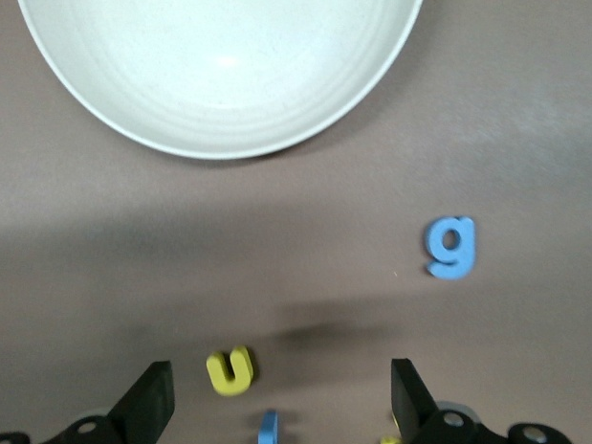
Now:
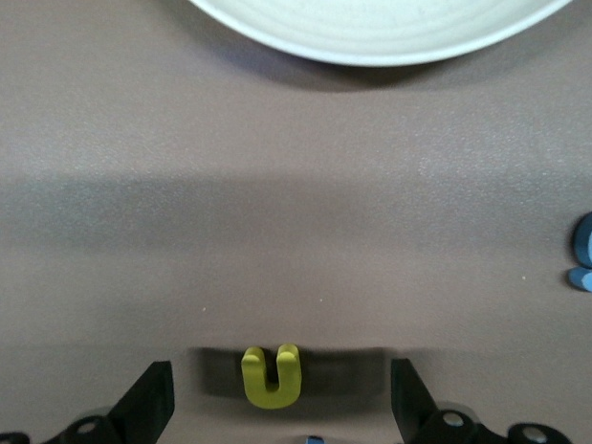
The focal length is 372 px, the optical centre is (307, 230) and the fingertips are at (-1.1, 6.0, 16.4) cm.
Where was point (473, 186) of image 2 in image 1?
[348, 213]
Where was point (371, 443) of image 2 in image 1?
[312, 410]
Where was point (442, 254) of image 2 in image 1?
[336, 264]
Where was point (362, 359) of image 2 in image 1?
[294, 347]
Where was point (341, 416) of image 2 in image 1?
[286, 392]
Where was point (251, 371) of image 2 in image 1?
[215, 369]
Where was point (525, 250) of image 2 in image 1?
[393, 253]
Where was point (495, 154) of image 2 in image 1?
[358, 189]
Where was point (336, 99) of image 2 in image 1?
[240, 171]
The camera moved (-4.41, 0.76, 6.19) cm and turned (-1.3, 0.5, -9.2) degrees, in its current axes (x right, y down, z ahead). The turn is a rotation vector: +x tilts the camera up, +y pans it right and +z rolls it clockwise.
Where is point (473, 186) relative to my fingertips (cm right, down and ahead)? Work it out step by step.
In image 1: (348, 213)
Lens distortion: small
With the camera's turn undone = (348, 213) rotated by (1.3, -0.5, 9.2) degrees = (348, 211)
Disparity in x = 348 - 473 = -125 px
Pixels from centre = 348 - 307 = 41 px
Depth = (focal length * move right - pixels from centre * move ahead) / disparity = (372 * (-4.41) - 41 * 6.19) / (-125) = (-1640.52 - 253.79) / (-125) = -1894.31 / (-125) = 15.2 cm
Right of the camera = (x - centre x) * depth / focal length = (473 - 307) * 15.2 / 372 = 6.8 cm
Down from the camera = (y - centre y) * depth / focal length = (186 - 230) * 15.2 / 372 = -1.8 cm
From the fingertips = (right, down, depth) - fingertips = (6.8, -1.8, 15.2) - (-1.1, 6.0, 16.4) = (7.9, -7.8, -1.2) cm
Between the fingers? no
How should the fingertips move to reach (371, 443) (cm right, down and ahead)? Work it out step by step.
In image 1: (312, 410)
Lens distortion: small
With the camera's turn undone = (312, 410) rotated by (1.3, -0.5, 9.2) degrees = (281, 398)
Disparity in x = 281 - 371 = -90 px
Pixels from centre = 281 - 307 = -26 px
Depth = (focal length * move right - pixels from centre * move ahead) / disparity = (372 * (-4.41) - (-26) * 6.19) / (-90) = (-1640.52 - (-160.94)) / (-90) = -1479.58 / (-90) = 16.4 cm
Right of the camera = (x - centre x) * depth / focal length = (371 - 307) * 16.4 / 372 = 2.8 cm
Down from the camera = (y - centre y) * depth / focal length = (443 - 230) * 16.4 / 372 = 9.4 cm
From the fingertips = (right, down, depth) - fingertips = (2.8, 9.4, 16.4) - (-1.1, 6.0, 16.4) = (3.9, 3.4, 0.0) cm
Between the fingers? no
